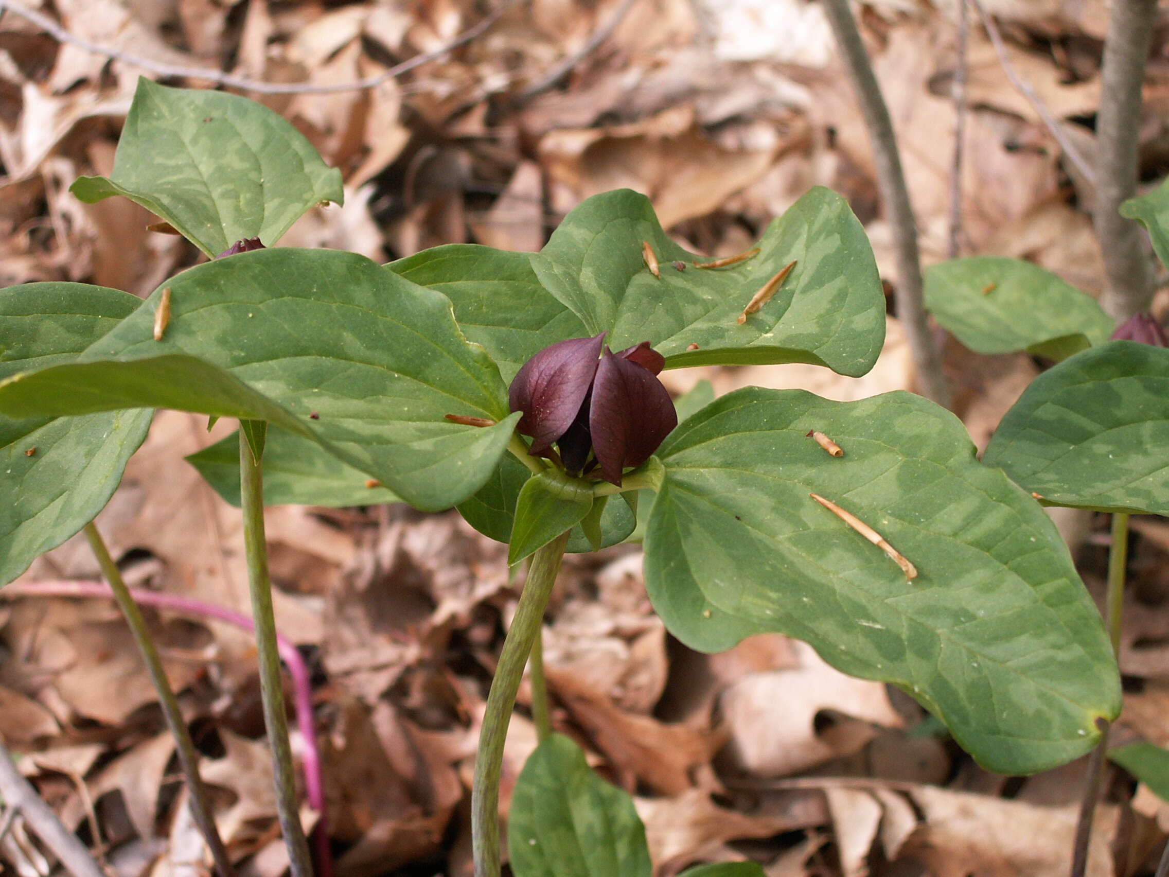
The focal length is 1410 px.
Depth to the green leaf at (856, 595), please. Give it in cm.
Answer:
21.4 centimetres
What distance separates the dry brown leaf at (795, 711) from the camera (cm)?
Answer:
42.1 centimetres
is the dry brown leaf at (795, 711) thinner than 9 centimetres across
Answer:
Yes
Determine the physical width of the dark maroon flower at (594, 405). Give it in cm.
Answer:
2.6 centimetres
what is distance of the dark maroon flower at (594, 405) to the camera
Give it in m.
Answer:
0.214 metres
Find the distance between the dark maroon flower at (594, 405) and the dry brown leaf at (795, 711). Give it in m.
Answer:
0.232 metres
